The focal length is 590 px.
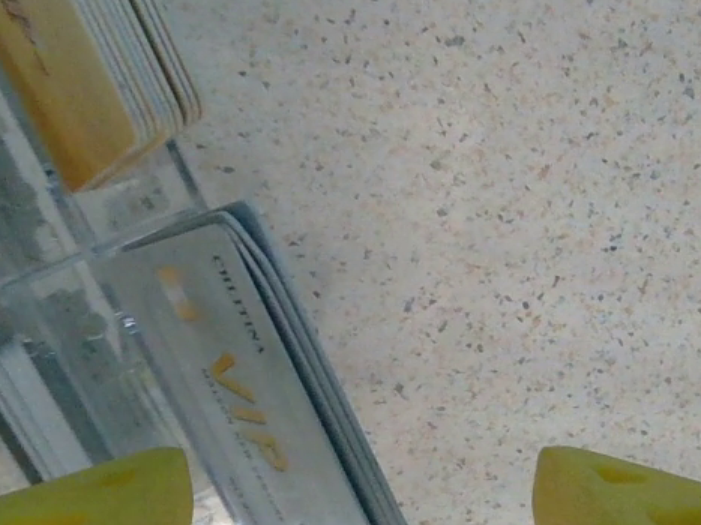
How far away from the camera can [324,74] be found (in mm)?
200

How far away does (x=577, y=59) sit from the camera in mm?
220

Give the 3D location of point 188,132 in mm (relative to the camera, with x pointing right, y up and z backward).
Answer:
(-53, 43, -193)

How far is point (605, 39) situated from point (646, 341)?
0.404ft

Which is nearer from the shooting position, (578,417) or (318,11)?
(318,11)

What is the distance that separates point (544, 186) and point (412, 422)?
0.104 m

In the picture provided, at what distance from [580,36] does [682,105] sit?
53 mm

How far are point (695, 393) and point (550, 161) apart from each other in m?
0.125

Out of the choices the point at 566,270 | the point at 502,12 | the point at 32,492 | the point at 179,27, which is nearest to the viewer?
the point at 32,492

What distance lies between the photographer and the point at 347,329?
0.705 feet

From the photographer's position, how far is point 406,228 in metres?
0.215

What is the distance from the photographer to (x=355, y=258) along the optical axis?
0.695 ft

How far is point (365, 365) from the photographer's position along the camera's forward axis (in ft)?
0.716

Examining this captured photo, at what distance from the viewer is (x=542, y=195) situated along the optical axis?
22.5 cm

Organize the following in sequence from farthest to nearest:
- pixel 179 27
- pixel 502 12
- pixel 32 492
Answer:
pixel 502 12 > pixel 179 27 > pixel 32 492

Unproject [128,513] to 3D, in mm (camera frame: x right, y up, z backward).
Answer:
(-27, -31, -71)

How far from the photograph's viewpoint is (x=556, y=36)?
8.55 inches

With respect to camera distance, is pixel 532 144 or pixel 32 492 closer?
pixel 32 492

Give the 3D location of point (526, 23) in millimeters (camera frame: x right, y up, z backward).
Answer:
(64, 88, -214)

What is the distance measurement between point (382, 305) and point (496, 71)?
0.095 meters

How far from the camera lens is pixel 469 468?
234mm

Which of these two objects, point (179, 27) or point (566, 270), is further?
point (566, 270)

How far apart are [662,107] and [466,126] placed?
0.085 m
